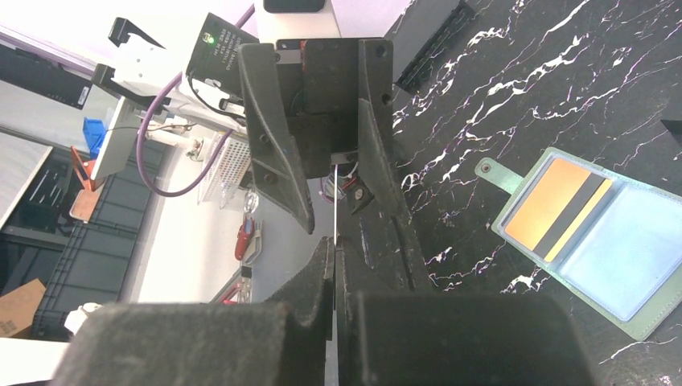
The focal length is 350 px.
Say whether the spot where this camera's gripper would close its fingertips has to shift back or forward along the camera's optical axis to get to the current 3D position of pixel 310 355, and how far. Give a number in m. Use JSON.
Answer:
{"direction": "back", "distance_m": 0.097}

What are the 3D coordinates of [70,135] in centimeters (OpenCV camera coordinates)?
(-225.3, -50.8, 286.3)

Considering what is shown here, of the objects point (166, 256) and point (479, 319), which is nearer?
point (479, 319)

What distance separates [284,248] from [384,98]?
2.021ft

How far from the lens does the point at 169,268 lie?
2.168 metres

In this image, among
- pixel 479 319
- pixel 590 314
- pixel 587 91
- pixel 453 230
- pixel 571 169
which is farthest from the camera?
pixel 453 230

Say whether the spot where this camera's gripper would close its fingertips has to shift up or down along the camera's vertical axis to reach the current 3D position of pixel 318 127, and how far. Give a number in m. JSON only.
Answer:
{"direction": "up", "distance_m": 0.069}

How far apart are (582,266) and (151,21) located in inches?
32.02

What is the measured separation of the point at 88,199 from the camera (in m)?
2.279

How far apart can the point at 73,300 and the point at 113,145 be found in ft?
4.630

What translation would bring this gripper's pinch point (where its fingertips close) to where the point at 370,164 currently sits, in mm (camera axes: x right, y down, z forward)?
(28, -40, 95)

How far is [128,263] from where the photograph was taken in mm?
2175

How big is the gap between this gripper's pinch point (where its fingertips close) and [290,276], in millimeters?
616

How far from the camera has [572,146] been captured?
0.338 meters

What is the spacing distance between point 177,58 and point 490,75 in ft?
1.292

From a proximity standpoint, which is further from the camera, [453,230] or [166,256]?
[166,256]

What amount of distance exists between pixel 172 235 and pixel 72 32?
176.4 cm

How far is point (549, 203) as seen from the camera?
0.321 meters

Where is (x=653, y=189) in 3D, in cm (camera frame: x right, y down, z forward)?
(24.2, -0.6, 26.8)

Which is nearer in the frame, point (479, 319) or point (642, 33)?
point (479, 319)

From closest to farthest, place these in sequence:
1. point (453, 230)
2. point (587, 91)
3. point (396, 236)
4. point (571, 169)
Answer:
point (571, 169) < point (587, 91) < point (453, 230) < point (396, 236)

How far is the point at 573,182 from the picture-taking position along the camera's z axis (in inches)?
12.18

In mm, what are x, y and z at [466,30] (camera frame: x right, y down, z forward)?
(187, -249, 521)

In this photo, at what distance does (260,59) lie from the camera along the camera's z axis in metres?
0.214

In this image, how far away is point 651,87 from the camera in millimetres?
297

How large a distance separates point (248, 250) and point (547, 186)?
777 mm

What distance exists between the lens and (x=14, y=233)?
230.7cm
